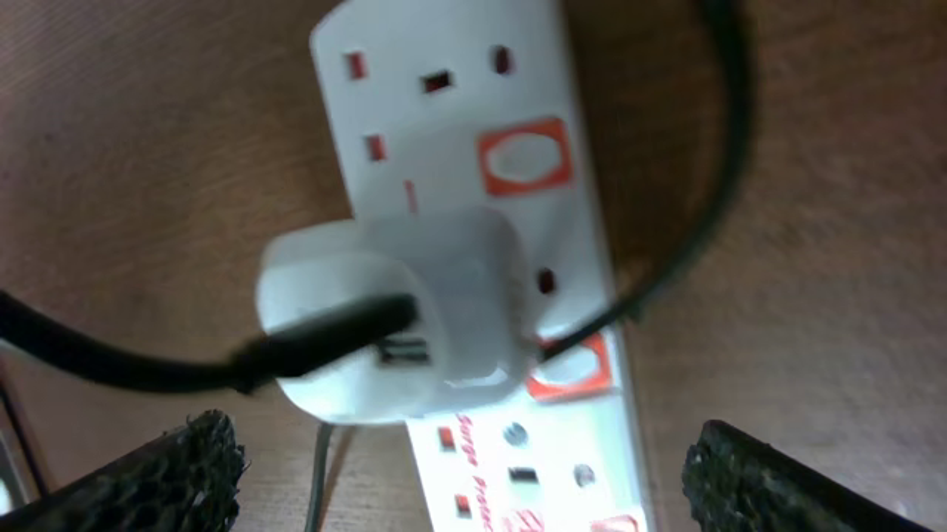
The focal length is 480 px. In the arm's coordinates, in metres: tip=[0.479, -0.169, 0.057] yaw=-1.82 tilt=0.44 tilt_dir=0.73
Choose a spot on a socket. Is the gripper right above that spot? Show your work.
Socket: at (503, 163)
Where the gripper would land: (483, 419)
Offset right in the image ~ -0.005 m (as if seen from straight overhead; perspective puts the point's pixel right of the landing spot)
Offset up in the image ~ 0.053 m
Image right, in the arm's axes = (cos(yaw), sin(yaw)) = (cos(-1.82), sin(-1.82)) = (-0.247, -0.969)
Image up, in the arm's axes = (-sin(yaw), cos(yaw)) = (0.969, -0.247)
Move = offset right * image right + offset up * image up = -0.005 * (-0.247, -0.969) + 0.053 * (0.969, -0.247) = (0.053, -0.008) m
Target = tip + move = (0.479, -0.169) + (0.053, -0.008) = (0.532, -0.177) m
Distance to move = sqrt(0.053**2 + (-0.008)**2) = 0.054 m
Lined up (within 0.02 m)? 0.054 >= 0.02, so no
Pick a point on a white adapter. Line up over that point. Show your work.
White adapter: at (466, 318)
Where the gripper would land: (483, 419)
Offset right in the image ~ -0.002 m
Offset up in the image ~ 0.023 m
Image right, in the arm's axes = (cos(yaw), sin(yaw)) = (cos(-1.82), sin(-1.82)) = (-0.247, -0.969)
Image up, in the arm's axes = (-sin(yaw), cos(yaw)) = (0.969, -0.247)
Move = offset right * image right + offset up * image up = -0.002 * (-0.247, -0.969) + 0.023 * (0.969, -0.247) = (0.023, -0.004) m
Target = tip + move = (0.479, -0.169) + (0.023, -0.004) = (0.502, -0.173) m
Distance to move = sqrt(0.023**2 + (-0.004)**2) = 0.023 m
Lined up before moving (within 0.02 m)? 0.023 >= 0.02, so no
